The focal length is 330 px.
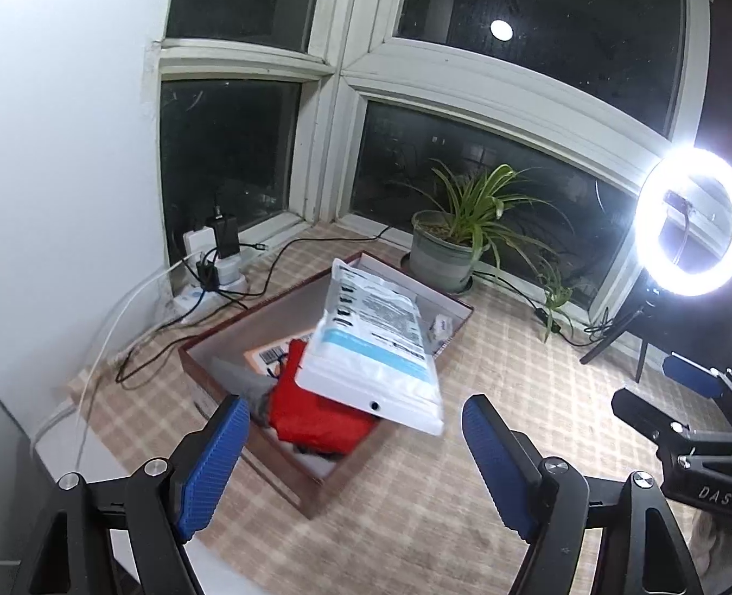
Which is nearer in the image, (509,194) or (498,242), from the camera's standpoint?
(509,194)

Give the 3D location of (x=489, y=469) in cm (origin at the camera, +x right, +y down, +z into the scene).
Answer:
(3.7, 5.1, 8.6)

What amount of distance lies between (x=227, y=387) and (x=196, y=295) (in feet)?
0.667

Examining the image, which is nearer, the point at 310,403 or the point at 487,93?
the point at 310,403

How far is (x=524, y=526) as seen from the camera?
62 mm

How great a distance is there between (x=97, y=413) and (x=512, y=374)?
0.577 m

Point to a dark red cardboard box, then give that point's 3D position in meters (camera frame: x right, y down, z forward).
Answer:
(319, 497), at (-0.035, 0.154, 0.223)

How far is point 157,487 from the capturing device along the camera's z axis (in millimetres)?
61

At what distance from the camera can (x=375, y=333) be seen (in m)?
0.307

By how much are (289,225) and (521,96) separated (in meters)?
0.546

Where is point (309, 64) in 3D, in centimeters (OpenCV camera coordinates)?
(-9.9, -42.5, 49.6)

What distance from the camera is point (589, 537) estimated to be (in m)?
0.254

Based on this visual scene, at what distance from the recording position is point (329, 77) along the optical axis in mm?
571

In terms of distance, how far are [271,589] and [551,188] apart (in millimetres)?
751

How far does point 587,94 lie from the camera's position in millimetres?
414

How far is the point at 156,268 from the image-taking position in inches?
15.18

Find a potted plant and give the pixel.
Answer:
[449, 241]

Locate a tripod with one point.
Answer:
(647, 305)

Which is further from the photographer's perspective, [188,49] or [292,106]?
[292,106]

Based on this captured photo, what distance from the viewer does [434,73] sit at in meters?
0.516
